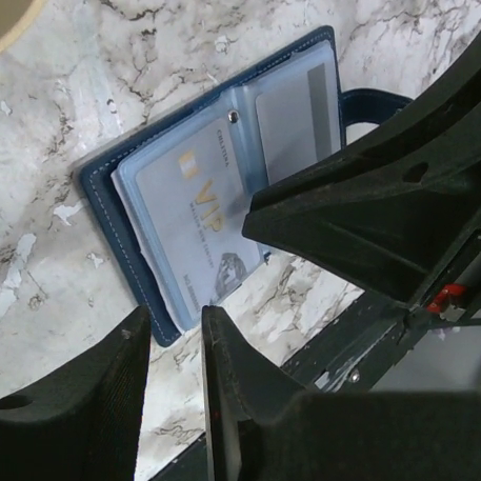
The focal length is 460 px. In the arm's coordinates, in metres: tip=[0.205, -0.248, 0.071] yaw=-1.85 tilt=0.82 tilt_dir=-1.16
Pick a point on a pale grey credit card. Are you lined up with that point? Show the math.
Pale grey credit card: at (188, 181)
Going straight down, the gripper lands at: (87, 259)
Offset right in the picture ≈ 0.046 m
Offset up in the picture ≈ 0.029 m
Picture right, in the arm's axes = (cos(yaw), sin(yaw)) = (cos(-1.85), sin(-1.85)) = (-0.276, -0.961)
Picture up, in the arm's axes = (-sin(yaw), cos(yaw)) = (0.961, -0.276)
Move = offset right × picture right + offset up × picture up = 0.046 × (-0.276, -0.961) + 0.029 × (0.961, -0.276) = (0.015, -0.052) m
New position = tip + move = (0.205, -0.248) + (0.015, -0.052) = (0.220, -0.300) m
Length of the move = √(0.015² + (-0.052)²) = 0.054 m
Lined up (within 0.02 m)? 0.054 ≥ 0.02, so no
